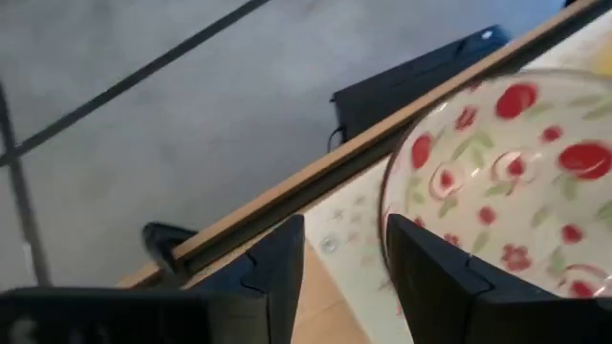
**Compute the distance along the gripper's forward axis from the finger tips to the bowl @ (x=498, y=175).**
About 79 millimeters, forward only.

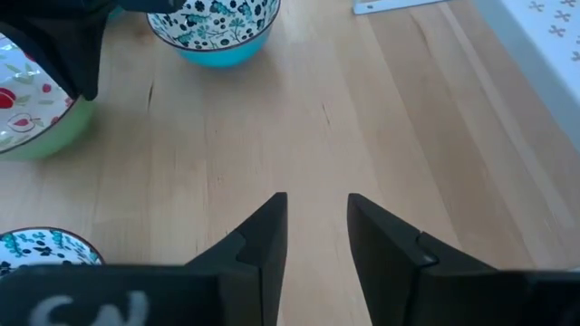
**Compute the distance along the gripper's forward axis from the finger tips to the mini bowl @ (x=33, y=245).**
About 58 millimeters, forward only.

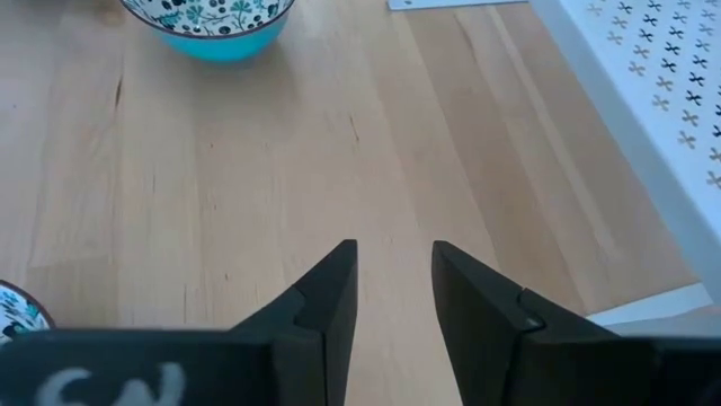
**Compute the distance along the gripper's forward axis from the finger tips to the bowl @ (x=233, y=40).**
About 168 millimeters, forward only.

